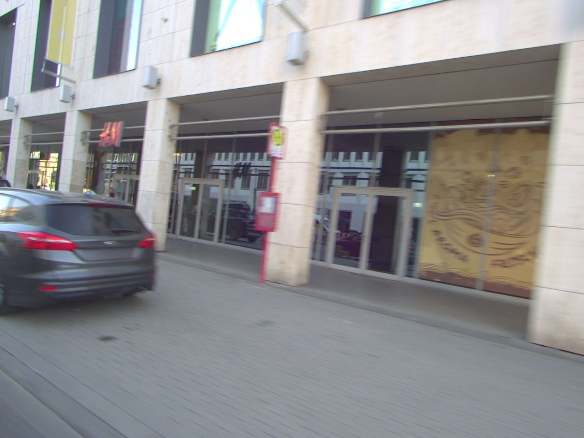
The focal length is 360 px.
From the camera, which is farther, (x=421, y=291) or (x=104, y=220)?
(x=421, y=291)

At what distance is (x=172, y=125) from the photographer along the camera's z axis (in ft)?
34.6

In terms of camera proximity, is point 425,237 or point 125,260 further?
point 425,237

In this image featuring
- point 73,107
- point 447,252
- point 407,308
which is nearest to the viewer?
point 407,308

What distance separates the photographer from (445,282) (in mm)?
8914

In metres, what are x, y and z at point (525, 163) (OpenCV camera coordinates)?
(5.34, -1.22, 8.16)

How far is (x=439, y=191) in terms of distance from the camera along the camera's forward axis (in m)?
9.16

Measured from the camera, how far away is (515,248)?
8169 millimetres

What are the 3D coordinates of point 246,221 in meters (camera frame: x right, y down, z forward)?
(-2.48, 0.15, 19.66)

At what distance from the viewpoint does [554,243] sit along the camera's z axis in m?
5.11

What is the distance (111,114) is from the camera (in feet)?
41.8

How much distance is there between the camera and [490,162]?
8.57m

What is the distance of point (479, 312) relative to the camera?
684 cm

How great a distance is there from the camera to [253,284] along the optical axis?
7.45 m

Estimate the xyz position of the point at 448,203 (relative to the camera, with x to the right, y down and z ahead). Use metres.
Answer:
(3.93, -0.38, 9.00)

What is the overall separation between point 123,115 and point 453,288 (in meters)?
11.8

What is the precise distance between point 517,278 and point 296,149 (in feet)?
18.9

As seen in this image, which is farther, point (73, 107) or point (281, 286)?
point (73, 107)

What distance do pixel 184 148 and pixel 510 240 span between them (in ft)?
47.6

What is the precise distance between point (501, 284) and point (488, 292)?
33 cm

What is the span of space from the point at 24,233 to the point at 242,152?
13.3 m

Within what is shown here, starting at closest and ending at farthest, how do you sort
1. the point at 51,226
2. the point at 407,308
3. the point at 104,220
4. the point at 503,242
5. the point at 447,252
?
1. the point at 51,226
2. the point at 104,220
3. the point at 407,308
4. the point at 503,242
5. the point at 447,252

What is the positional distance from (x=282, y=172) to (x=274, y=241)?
1456 millimetres
